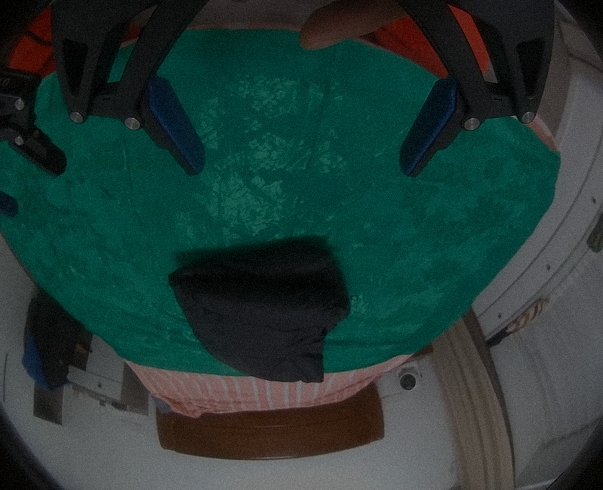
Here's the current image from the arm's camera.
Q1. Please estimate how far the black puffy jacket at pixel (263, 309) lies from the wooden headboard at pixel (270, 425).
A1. Around 1692 mm.

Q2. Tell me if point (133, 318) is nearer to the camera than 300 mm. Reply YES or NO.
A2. NO.

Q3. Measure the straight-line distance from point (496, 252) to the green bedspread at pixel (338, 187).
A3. Around 630 mm.

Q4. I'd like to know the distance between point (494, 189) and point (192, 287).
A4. Around 615 mm.

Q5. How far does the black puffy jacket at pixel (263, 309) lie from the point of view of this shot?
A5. Around 323 mm.

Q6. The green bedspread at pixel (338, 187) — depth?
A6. Around 328 mm.

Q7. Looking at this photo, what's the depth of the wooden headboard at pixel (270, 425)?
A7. Around 1358 mm.

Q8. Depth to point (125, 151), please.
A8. Around 220 mm.

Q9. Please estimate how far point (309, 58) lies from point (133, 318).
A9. Around 717 mm.

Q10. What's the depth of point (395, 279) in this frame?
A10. Around 525 mm.

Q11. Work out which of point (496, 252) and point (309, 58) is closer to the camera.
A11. Point (309, 58).

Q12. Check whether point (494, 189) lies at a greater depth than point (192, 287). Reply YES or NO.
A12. YES.

